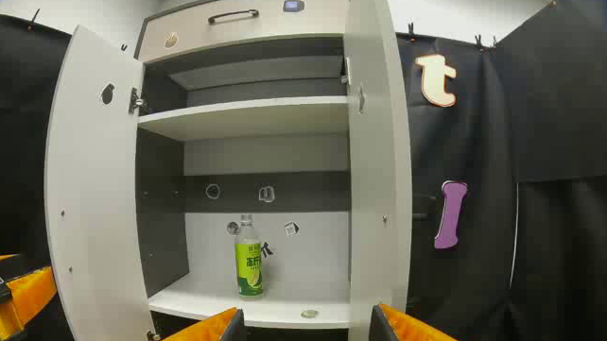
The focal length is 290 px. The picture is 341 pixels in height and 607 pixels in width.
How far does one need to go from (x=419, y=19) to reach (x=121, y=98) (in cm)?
149.8

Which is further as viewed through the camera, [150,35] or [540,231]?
[540,231]

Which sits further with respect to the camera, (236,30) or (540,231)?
(540,231)

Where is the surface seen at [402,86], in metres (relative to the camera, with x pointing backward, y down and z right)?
(-0.255, -0.096, 0.095)

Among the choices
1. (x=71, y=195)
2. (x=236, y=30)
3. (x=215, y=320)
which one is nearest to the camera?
(x=215, y=320)

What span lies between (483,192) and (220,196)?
42.58 inches

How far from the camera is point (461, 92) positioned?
45.93 inches

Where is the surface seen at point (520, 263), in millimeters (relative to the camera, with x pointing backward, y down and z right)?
(-933, 420, 999)

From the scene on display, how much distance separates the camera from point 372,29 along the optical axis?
11.57 inches

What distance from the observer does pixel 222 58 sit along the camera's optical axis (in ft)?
2.188

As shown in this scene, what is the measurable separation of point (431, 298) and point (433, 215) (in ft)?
1.392

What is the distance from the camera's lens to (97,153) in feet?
1.500

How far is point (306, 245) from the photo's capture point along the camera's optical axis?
2.569ft

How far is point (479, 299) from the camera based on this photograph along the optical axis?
99.9 centimetres

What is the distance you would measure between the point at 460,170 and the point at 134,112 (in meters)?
1.224

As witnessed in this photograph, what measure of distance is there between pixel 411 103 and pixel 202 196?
0.961 meters

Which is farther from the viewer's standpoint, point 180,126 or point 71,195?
point 180,126

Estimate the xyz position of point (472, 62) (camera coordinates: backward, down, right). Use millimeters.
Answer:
(-1184, -695, 875)

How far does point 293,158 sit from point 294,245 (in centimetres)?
28.0

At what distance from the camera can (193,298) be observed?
1.933ft

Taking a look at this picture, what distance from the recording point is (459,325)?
99.7 cm

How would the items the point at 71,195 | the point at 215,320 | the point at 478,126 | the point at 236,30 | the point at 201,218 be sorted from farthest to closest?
the point at 478,126 → the point at 201,218 → the point at 236,30 → the point at 71,195 → the point at 215,320

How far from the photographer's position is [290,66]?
75.2 cm
